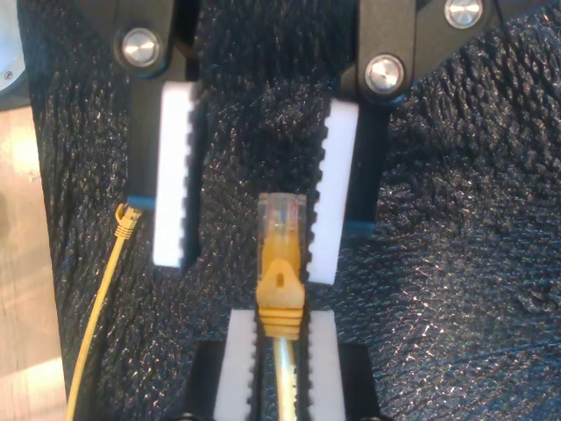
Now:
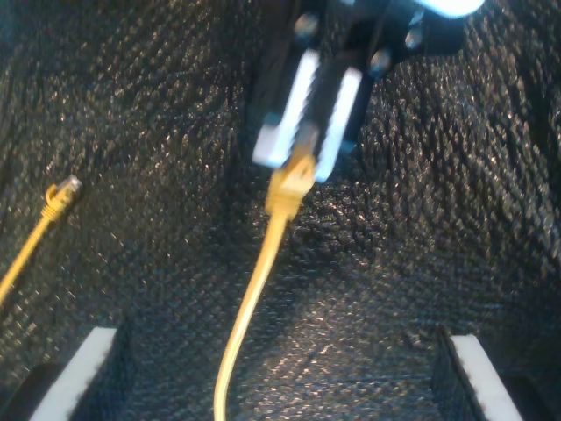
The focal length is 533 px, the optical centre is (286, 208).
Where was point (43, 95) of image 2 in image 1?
[87, 117]
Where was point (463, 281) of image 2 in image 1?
out of view
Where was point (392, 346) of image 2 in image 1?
[502, 316]
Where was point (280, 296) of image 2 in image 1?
[365, 281]
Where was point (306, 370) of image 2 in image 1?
[408, 356]
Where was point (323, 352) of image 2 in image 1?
[423, 334]
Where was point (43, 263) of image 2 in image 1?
[122, 285]
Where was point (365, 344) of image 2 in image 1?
[471, 317]
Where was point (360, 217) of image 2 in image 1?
[437, 179]
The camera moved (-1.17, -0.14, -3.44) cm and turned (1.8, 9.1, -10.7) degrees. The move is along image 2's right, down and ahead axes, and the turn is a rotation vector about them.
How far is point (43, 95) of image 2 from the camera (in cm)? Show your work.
In image 1: (87, 117)
Lens distortion: small
Without the rotation = (87, 117) rotated by (-1.8, -9.1, 10.7) degrees = (7, 82)
Shift in x = 7 - 43 = -36 px
Pixels from centre = 7 - 286 = -279 px
Depth = (focal length * move right - pixels from centre * move ahead) / shift = (533 * (-1.17) - (-279) * (-3.44)) / (-36) = (-623.61 - 959.76) / (-36) = -1583.37 / (-36) = 44.0 cm
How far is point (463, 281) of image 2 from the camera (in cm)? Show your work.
In image 1: out of view, so can't triangulate
Depth by eye ≈ 43.2 cm
